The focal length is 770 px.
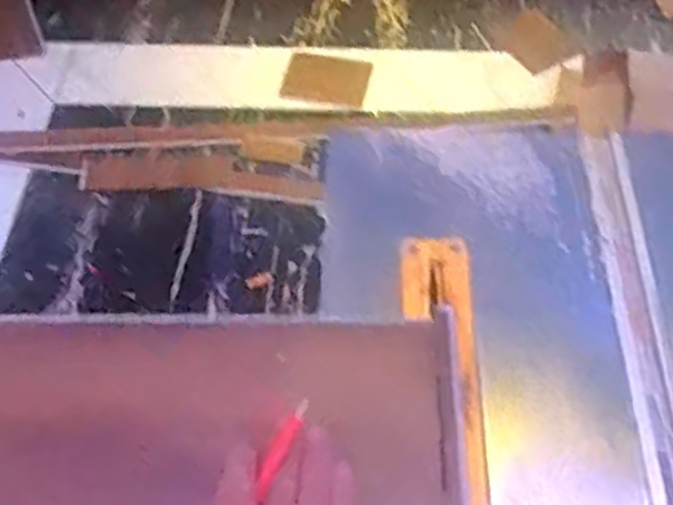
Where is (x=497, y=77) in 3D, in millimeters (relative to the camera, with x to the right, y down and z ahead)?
(208, -225, 987)

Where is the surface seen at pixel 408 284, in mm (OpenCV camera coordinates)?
(51, 23, 552)

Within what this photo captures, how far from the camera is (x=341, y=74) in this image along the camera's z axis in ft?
3.337

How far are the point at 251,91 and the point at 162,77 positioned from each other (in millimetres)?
123

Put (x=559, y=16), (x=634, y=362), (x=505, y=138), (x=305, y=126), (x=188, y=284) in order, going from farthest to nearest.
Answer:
(x=559, y=16), (x=305, y=126), (x=188, y=284), (x=505, y=138), (x=634, y=362)

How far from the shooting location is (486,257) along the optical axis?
56.1cm

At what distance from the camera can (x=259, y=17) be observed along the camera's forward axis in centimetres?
107.2

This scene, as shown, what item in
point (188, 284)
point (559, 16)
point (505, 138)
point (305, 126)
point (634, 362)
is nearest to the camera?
point (634, 362)

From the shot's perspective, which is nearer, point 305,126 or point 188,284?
point 188,284

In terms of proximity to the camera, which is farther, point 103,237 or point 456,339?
point 103,237

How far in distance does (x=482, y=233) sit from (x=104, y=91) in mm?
652

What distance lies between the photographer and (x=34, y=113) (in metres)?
1.009

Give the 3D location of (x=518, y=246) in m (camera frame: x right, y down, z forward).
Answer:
(0.134, -0.004, 0.563)

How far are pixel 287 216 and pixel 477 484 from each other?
494mm

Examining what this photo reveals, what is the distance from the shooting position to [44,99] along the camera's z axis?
1.015 metres

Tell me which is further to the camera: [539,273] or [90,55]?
[90,55]

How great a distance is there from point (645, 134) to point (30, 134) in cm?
76.2

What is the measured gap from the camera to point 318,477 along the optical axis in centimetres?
45.9

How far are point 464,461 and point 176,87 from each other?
2.301 feet

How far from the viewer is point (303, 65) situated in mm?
1032

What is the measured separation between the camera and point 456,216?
0.573 m

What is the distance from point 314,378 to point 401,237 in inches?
4.88

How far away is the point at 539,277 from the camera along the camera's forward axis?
0.553 m
